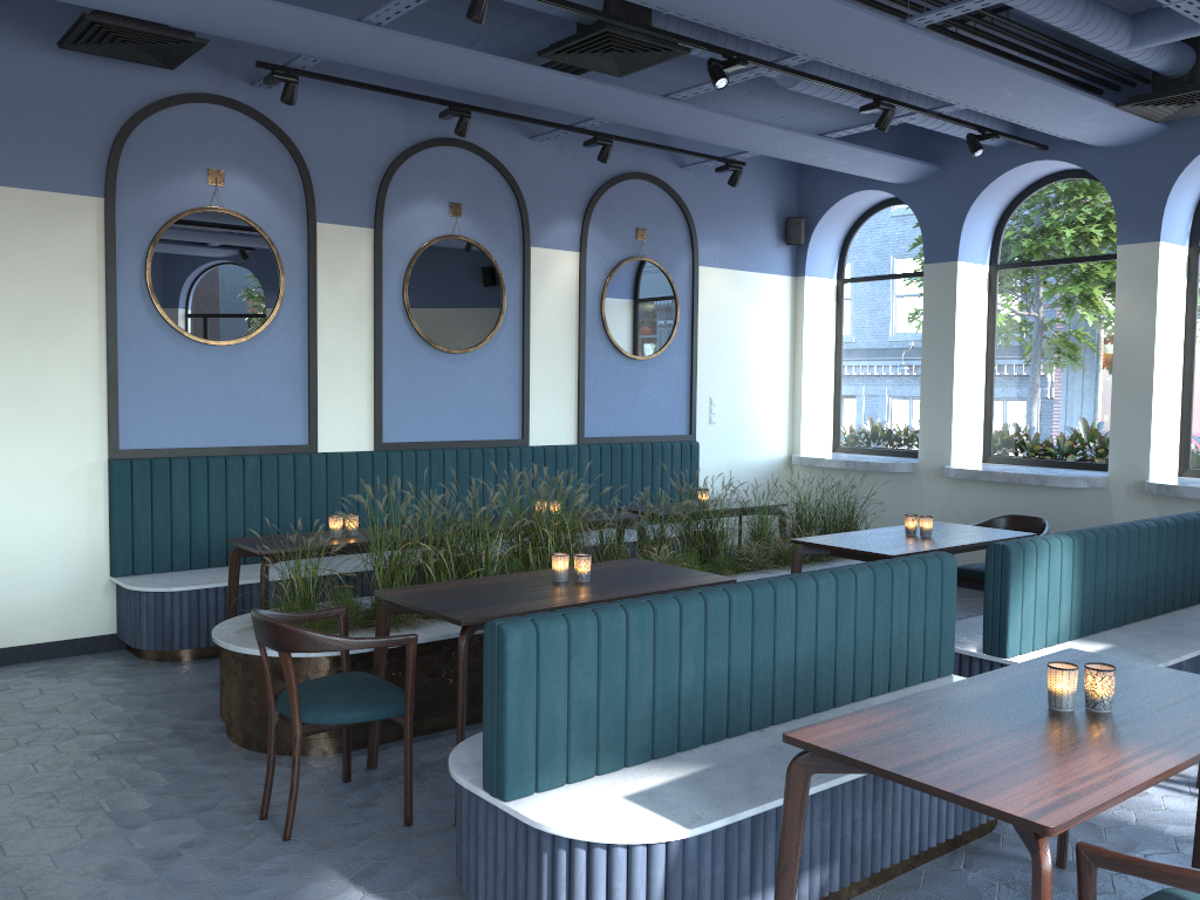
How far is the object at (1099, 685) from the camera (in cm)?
280.2
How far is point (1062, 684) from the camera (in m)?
2.769
